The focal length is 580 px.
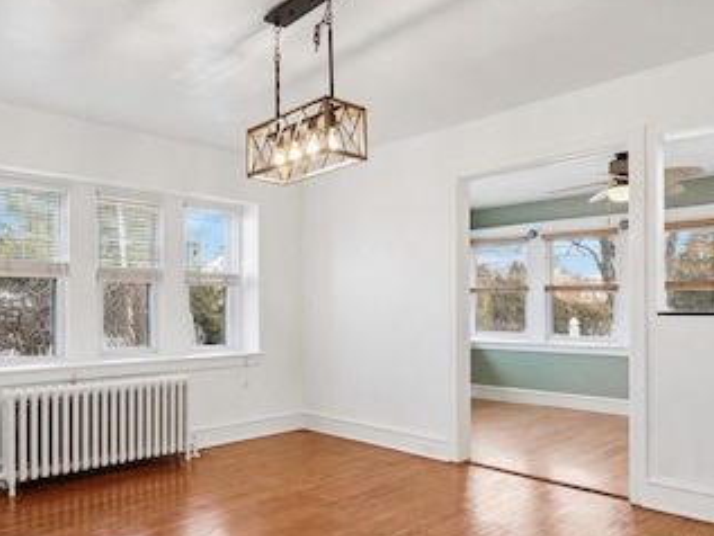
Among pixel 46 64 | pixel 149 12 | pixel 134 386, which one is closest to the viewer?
pixel 149 12

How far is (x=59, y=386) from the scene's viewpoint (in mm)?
4299

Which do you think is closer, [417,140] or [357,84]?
[357,84]

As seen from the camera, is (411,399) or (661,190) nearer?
(661,190)

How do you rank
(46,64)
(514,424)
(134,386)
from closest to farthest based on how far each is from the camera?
1. (46,64)
2. (134,386)
3. (514,424)

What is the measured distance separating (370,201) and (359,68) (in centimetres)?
196

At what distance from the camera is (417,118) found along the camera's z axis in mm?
4723

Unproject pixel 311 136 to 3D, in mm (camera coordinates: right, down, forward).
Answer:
(-219, -630, 2882)

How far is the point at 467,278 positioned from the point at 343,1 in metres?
2.61

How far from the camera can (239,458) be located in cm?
488

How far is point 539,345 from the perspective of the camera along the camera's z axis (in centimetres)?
771

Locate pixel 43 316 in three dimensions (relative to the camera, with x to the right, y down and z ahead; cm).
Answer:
(-250, 40, 462)

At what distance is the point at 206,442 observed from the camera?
17.3 feet

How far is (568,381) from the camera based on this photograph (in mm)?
7385

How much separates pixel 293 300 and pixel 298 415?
1.22m

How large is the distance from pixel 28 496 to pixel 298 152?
307 centimetres

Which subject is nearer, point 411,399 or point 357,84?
point 357,84

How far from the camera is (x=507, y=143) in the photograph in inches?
179

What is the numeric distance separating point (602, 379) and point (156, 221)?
5.46 meters

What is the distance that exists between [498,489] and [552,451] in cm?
131

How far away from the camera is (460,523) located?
335cm

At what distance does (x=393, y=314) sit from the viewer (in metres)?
5.31

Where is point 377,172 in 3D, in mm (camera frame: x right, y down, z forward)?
(192, -883, 5575)
